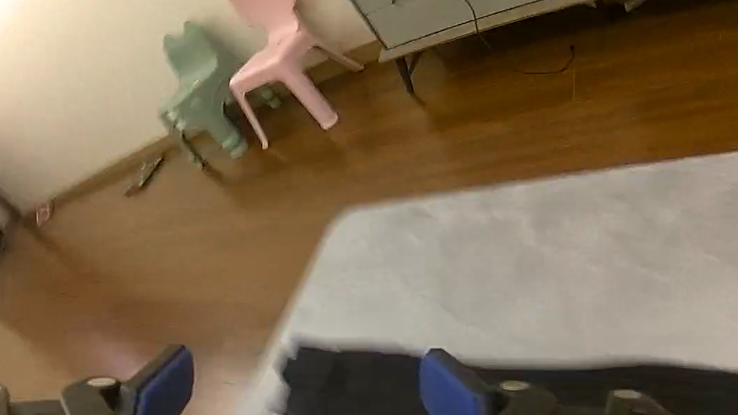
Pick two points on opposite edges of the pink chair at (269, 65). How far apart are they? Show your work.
Real span ≈ 38.0 cm
Edges: (228, 89), (317, 37)
Apparent span = √((317 − 228)² + (89 − 37)²) = 103 px
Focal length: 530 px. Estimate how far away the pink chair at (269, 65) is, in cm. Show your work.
Depth = focal length × real span / apparent span = 530 × 38.0 / 103 = 195.5 cm
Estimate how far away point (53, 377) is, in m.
1.893
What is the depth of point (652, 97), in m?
0.919
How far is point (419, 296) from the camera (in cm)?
36.2
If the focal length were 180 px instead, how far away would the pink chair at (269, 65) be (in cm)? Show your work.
Depth = focal length × real span / apparent span = 180 × 38.0 / 103 = 66.4 cm
